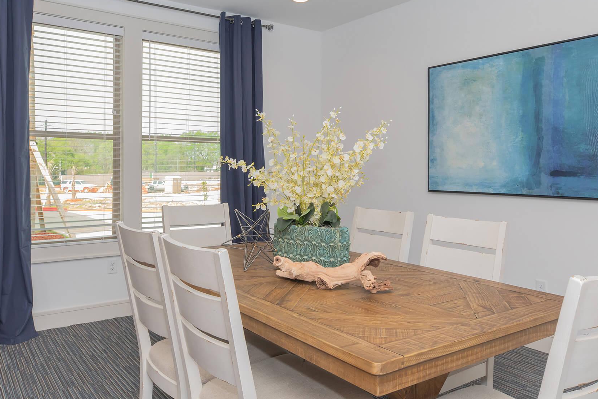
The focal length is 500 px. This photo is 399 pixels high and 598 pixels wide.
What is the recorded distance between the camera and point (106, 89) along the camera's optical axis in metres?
4.06

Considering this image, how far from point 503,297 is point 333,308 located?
0.63 meters

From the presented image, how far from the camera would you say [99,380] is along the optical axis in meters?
2.93

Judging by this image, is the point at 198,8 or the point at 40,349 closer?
the point at 40,349

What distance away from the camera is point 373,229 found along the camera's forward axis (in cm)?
278

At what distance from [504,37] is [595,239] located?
1.51 metres

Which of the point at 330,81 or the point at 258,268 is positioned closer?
the point at 258,268

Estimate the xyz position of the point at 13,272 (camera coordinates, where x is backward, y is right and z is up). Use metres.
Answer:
(-3.56, -1.99, -0.50)

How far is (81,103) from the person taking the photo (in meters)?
3.95

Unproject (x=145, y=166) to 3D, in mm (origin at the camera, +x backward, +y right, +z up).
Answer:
(-4268, -1309, 287)

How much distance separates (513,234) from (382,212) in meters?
1.29

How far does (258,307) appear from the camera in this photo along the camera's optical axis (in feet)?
5.40

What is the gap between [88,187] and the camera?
399 centimetres

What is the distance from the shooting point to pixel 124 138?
412 centimetres

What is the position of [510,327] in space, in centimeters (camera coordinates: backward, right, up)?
(-146, 61, -37)

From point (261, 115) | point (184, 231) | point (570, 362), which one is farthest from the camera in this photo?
point (184, 231)

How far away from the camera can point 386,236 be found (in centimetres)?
281

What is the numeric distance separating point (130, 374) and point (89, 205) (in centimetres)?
155

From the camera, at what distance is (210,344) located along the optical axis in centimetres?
146

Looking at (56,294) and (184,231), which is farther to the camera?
(56,294)

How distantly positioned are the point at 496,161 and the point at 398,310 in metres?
2.31

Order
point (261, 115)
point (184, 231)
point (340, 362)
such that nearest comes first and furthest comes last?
1. point (340, 362)
2. point (261, 115)
3. point (184, 231)

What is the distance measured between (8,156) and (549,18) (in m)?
3.82
